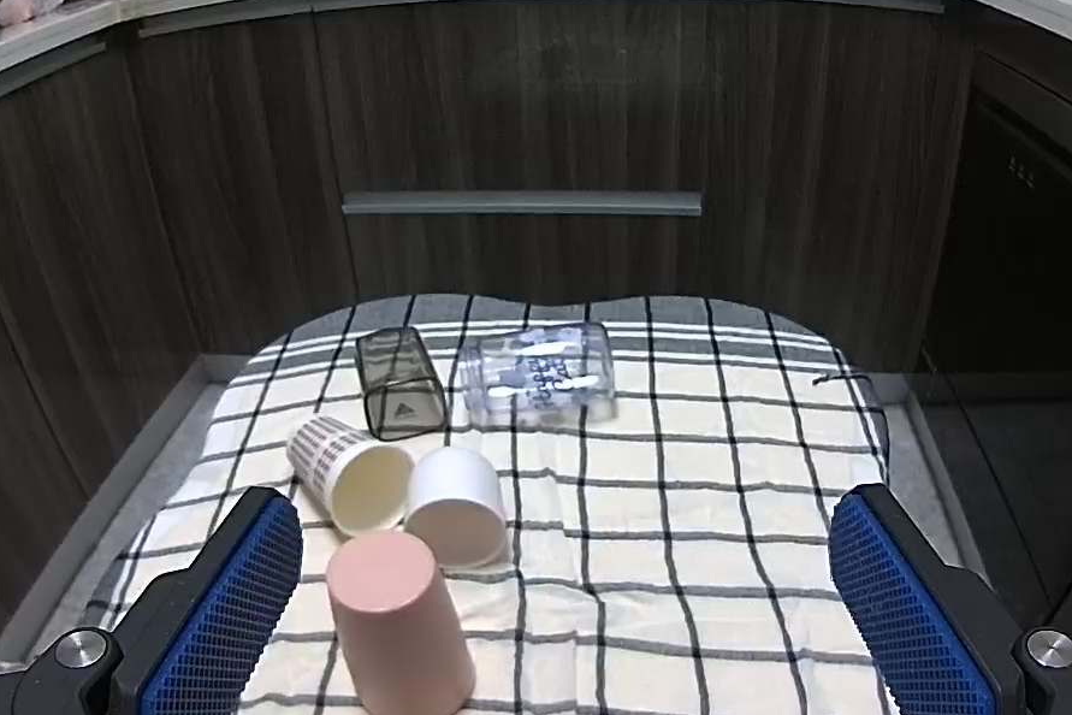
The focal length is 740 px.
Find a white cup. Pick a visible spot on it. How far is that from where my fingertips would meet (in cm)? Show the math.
Where the fingertips would meet: pixel (569, 501), depth: about 12.9 cm
White cup: pixel (456, 510), depth: about 45.7 cm
Ahead = object depth - fingertip depth = 45.7 - 12.9 = 32.8 cm
Right of the fingertips: about -6.9 cm
Down from the fingertips: about 10.0 cm
Distance = sqrt(ahead^2 + right^2 + down^2) = sqrt(32.8^2 + (-6.9)^2 + 10.0^2) = 35.0 cm
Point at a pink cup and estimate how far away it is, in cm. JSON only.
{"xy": [396, 620], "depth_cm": 33.2}
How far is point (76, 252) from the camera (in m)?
1.01
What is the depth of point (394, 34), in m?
1.04
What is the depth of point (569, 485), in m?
0.55
